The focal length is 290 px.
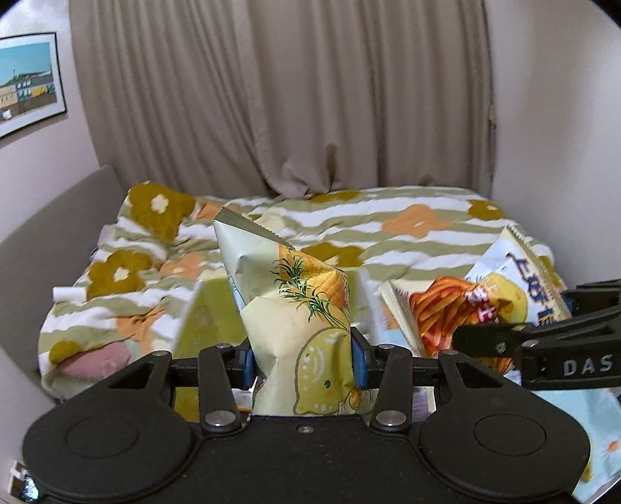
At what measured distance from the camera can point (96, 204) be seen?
3.701 feet

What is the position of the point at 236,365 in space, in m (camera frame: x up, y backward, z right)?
(-0.037, -0.105, -0.027)

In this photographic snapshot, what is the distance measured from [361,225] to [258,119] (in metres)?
0.649

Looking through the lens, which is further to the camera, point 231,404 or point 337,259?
point 337,259

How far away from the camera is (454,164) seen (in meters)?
1.324

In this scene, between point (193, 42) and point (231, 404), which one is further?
point (193, 42)

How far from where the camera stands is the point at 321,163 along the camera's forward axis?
131.4cm

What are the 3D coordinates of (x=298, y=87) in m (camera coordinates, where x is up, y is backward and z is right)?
(0.812, -1.107, -0.038)

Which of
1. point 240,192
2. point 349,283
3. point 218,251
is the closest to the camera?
point 349,283

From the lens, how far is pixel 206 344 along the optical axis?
407 mm

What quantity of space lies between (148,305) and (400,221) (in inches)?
36.64

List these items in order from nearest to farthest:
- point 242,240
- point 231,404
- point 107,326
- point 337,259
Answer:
point 231,404 < point 242,240 < point 107,326 < point 337,259

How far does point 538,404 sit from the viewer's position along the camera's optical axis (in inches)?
2.06

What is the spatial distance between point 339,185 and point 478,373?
1403 mm

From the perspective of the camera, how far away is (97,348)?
2.146 ft

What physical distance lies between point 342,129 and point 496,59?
92.0 centimetres

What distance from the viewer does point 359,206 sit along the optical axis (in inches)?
45.50

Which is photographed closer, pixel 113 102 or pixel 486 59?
pixel 486 59

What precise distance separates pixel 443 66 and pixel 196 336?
148.8 cm

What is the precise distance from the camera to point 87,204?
1066 millimetres

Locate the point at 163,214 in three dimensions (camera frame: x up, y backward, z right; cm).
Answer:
(22.6, -107.2, -58.7)

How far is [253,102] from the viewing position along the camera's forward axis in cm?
109.9

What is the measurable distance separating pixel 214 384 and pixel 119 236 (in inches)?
50.33
